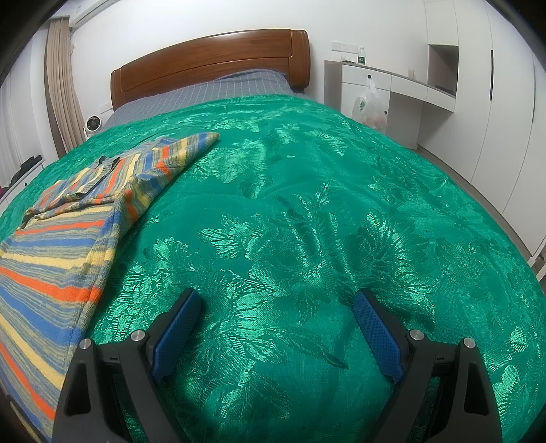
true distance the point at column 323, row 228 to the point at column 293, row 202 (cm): 3.5
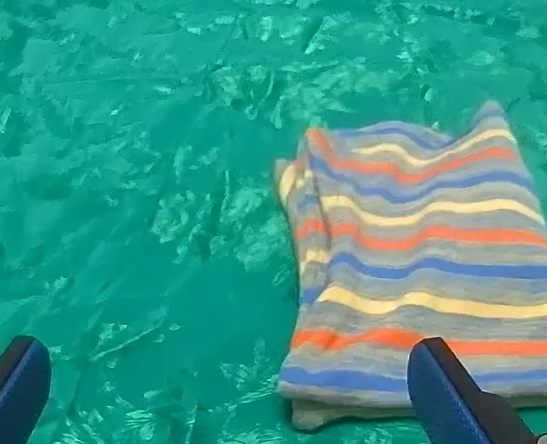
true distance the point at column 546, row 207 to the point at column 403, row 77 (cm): 23.9
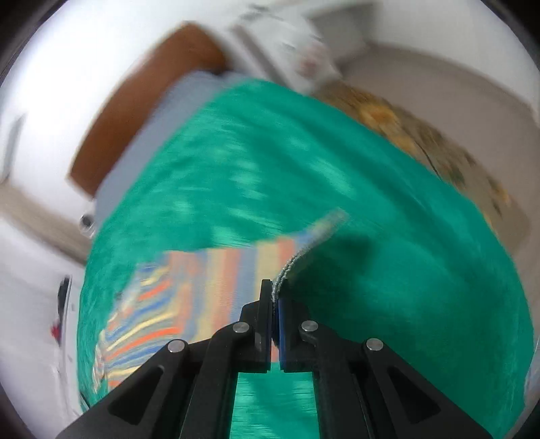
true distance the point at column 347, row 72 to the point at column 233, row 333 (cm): 194.5
